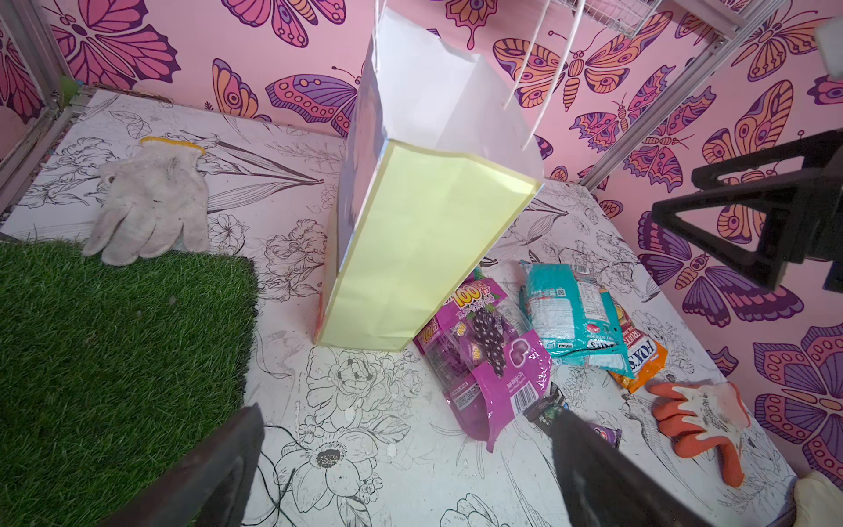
For 'the gripper does not have the purple grape pouch at pixel 478,343 on its ___ side' to be inaccurate in the camera view, which word goes in the blank, right or left?

Right

Would the purple grape pouch at pixel 478,343 survive a crop that discards everything to the left of the gripper?

Yes

